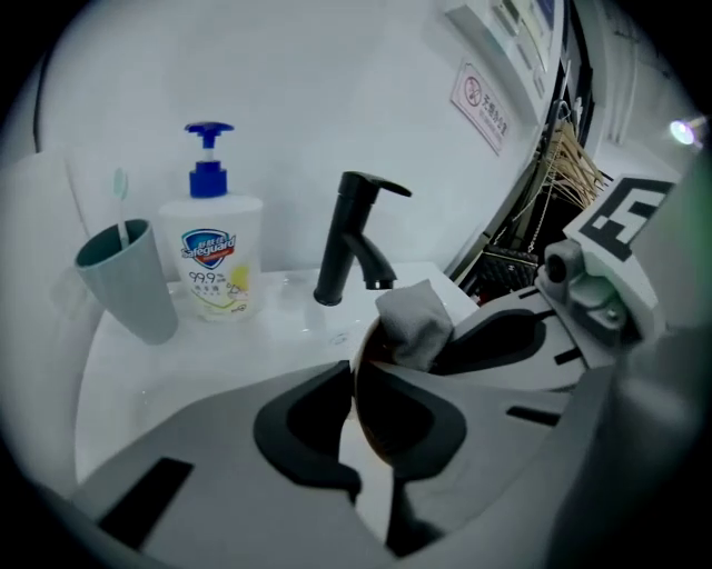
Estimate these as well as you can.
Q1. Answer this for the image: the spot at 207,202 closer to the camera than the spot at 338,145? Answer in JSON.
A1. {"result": true}

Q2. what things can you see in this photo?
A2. there's a pump soap bottle, a cup with a toothbrush, a black faucet, a grey cloth, some hangers and a sign on the wall.

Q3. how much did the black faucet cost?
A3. i can't tell what the faucet cost from a photo.

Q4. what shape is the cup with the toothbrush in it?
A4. it's round and tapered, wider at the top than at the bottom.

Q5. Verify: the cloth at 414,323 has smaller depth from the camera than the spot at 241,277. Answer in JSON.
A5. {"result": true}

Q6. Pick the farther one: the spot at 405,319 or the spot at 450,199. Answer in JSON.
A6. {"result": "spot at 450,199"}

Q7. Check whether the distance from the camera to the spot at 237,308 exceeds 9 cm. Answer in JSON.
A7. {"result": true}

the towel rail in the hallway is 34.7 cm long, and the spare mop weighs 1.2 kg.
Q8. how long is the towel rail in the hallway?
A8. the towel rail in the hallway is 34.7 cm long.

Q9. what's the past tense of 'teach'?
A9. taught

